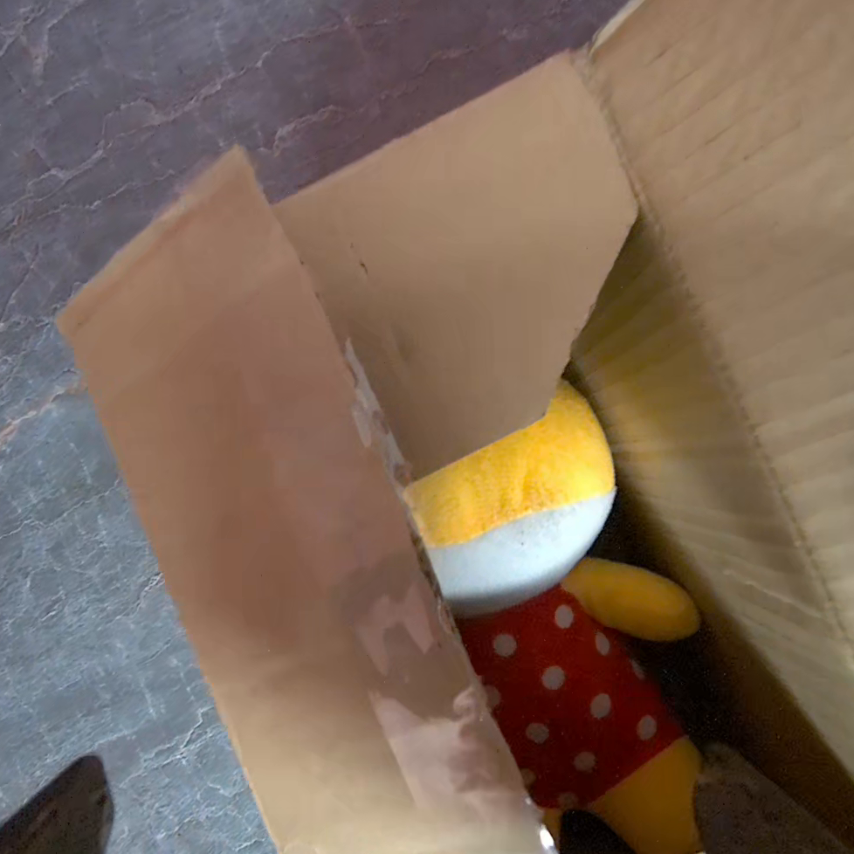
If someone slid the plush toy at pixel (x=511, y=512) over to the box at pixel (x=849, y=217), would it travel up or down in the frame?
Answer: Up.
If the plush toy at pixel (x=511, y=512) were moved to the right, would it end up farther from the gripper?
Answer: Yes.
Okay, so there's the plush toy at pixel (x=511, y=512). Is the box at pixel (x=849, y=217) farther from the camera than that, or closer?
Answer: Closer.
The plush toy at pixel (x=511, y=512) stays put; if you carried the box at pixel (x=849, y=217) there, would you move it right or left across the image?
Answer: Left.
